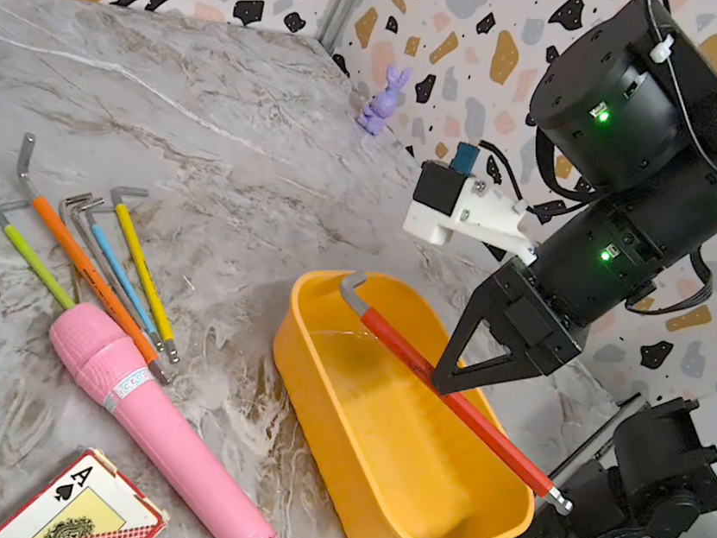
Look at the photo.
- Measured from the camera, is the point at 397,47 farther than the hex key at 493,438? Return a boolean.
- true
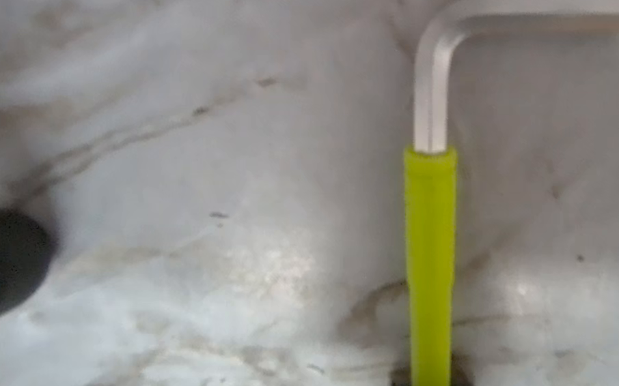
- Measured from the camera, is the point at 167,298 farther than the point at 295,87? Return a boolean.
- true
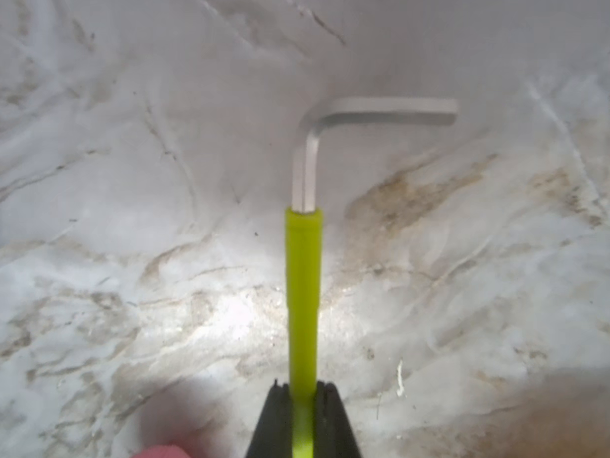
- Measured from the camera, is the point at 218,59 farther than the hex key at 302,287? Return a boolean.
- true
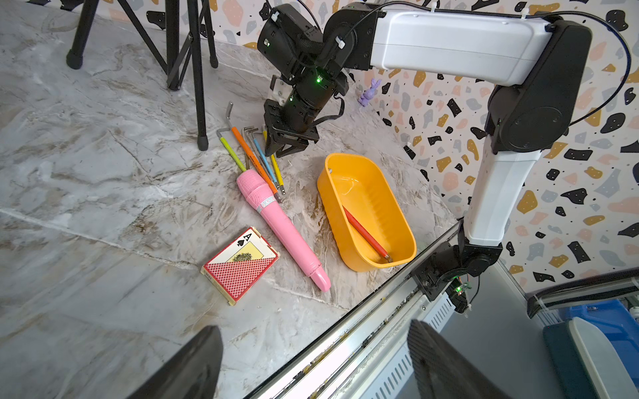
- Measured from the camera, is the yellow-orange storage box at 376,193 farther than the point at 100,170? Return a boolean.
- true
